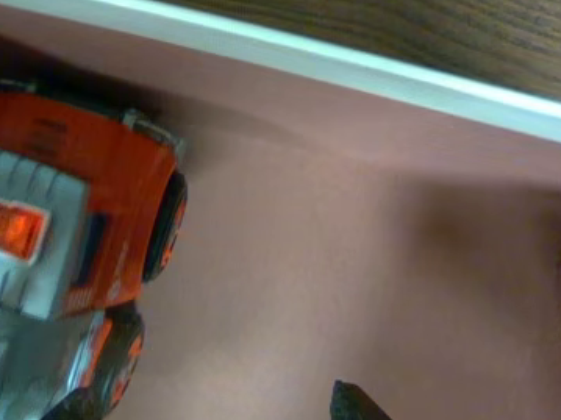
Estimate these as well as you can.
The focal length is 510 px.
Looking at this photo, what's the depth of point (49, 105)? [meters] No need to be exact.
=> Approximately 0.11 m.
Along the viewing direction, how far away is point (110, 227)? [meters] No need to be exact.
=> Approximately 0.11 m.
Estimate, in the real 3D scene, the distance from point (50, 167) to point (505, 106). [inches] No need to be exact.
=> Approximately 3 in.
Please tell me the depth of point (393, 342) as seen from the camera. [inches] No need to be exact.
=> Approximately 7 in.
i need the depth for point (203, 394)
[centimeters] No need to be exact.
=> Approximately 16 cm.
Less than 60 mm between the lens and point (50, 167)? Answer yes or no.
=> No.
